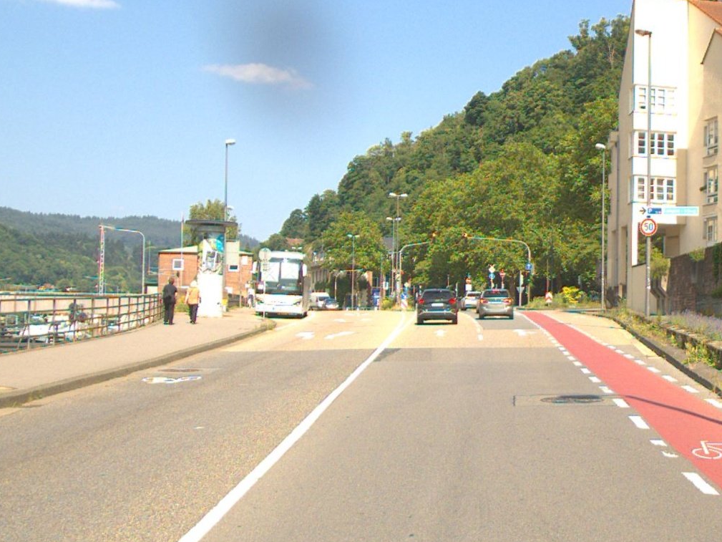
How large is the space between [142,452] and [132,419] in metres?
3.05

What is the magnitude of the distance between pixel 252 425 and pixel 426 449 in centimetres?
293

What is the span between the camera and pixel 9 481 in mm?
9895

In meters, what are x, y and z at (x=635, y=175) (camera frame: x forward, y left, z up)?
(70.16, -16.92, 5.64)

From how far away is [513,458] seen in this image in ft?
33.3

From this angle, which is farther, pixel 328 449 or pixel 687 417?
pixel 687 417

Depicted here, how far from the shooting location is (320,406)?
1513 centimetres

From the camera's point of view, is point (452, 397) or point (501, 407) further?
point (452, 397)

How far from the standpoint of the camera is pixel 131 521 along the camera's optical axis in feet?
25.9

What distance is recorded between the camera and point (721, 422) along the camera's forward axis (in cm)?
1276

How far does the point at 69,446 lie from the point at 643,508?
20.4 ft

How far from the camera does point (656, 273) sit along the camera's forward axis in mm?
60070

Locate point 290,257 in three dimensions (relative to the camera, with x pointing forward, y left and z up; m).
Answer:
(64.52, 3.80, 0.69)

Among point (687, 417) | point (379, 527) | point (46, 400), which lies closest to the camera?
point (379, 527)

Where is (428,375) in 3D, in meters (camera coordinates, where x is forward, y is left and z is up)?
(19.75, -1.14, -1.71)

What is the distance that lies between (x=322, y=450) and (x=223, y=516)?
3.15 metres

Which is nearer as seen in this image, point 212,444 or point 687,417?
point 212,444

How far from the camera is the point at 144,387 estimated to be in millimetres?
19447

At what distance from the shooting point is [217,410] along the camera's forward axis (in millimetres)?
15174

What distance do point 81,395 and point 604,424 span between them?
8.66m

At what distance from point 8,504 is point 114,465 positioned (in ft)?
6.01

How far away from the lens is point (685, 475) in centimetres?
921

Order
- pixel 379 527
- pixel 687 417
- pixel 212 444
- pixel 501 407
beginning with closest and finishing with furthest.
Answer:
pixel 379 527, pixel 212 444, pixel 687 417, pixel 501 407
